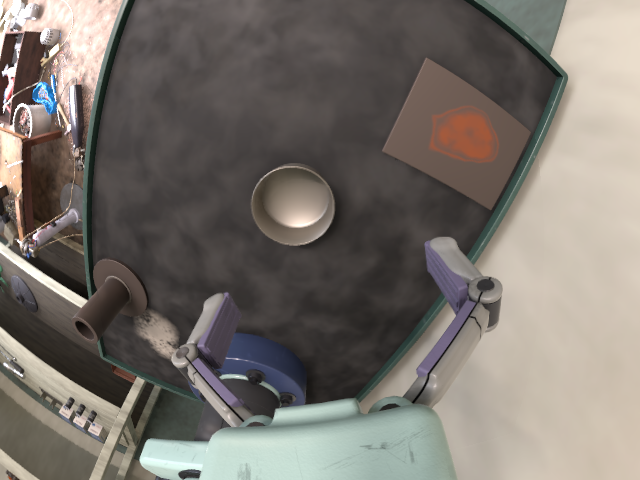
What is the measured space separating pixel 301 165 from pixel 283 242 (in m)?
0.07

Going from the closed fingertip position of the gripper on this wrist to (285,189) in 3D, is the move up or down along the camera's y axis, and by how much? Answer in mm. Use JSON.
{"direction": "up", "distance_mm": 67}

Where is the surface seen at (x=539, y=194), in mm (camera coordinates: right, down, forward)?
(232, -48, 237)

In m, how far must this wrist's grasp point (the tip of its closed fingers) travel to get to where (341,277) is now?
0.18

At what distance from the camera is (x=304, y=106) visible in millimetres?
232

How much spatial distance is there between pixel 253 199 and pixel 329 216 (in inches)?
2.71

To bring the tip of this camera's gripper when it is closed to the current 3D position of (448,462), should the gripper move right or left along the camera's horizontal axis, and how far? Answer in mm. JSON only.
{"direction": "right", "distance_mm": 20}

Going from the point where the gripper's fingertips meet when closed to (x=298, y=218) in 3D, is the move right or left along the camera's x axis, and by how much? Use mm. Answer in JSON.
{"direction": "left", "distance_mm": 24}

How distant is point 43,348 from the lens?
1.04 metres

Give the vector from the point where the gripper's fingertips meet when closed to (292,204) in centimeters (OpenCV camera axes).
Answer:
(-2.9, -5.3, 14.4)

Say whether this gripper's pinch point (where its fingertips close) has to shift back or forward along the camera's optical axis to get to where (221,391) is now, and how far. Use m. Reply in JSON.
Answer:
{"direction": "back", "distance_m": 0.052}

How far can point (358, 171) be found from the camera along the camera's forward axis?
259 mm

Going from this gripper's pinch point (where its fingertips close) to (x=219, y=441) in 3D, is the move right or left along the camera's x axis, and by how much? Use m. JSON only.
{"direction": "left", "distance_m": 0.026}

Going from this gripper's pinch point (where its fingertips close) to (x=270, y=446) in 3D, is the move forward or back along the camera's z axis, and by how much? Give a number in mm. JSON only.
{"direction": "back", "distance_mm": 80}

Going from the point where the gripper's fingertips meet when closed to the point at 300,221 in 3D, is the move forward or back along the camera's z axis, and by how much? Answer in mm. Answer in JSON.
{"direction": "forward", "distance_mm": 152}

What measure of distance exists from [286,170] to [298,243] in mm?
69

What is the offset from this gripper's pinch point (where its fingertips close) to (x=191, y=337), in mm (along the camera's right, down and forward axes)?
(-56, 22, -23)

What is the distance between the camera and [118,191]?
264 millimetres

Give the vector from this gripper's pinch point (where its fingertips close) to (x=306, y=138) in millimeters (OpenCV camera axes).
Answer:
(-15, -110, 117)

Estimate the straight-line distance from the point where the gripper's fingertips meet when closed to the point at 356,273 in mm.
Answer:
185
